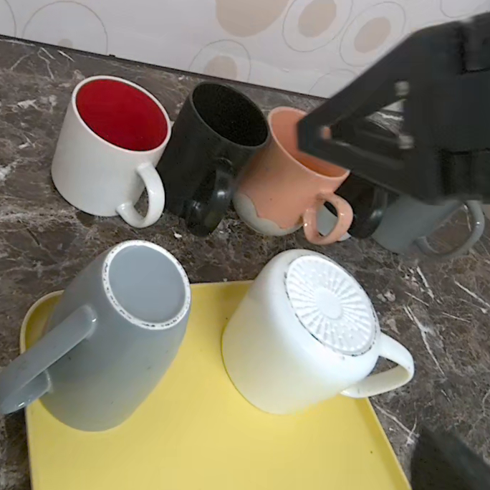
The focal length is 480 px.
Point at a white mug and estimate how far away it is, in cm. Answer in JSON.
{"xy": [307, 341], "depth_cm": 30.2}
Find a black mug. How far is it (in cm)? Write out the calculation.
Location: (226, 108)
Edges: (173, 213), (241, 93)
Size in the image = sqrt((241 - 173)^2 + (213 - 93)^2) = 138 px
True size: about 12.4 cm
Distance from the camera = focal length * true size / size in the image = 480 * 12.4 / 138 = 43.1 cm
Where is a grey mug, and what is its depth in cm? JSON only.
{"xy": [412, 218], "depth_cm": 52.4}
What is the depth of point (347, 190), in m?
0.489
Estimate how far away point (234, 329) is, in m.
0.359
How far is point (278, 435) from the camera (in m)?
0.351
